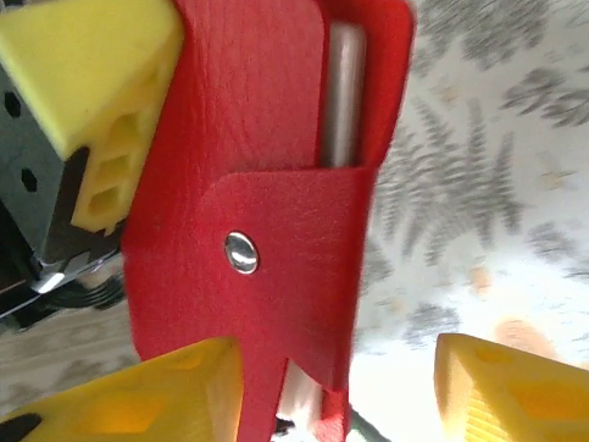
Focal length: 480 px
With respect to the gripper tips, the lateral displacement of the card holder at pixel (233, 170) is 2.3 cm left.
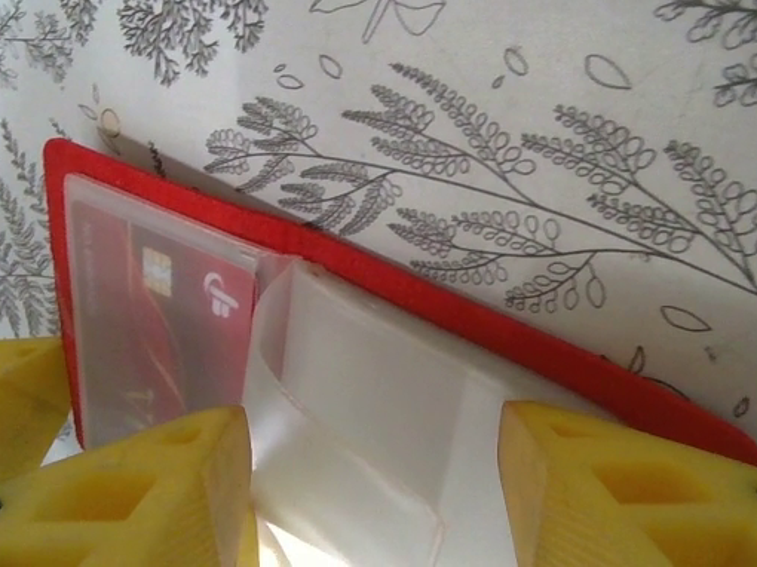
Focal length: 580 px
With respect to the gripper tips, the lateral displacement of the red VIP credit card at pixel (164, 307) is 4.8 cm left.
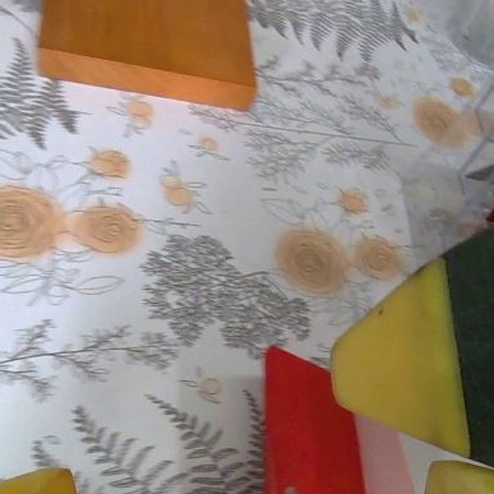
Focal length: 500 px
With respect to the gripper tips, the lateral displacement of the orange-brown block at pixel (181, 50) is 3.7 cm left.
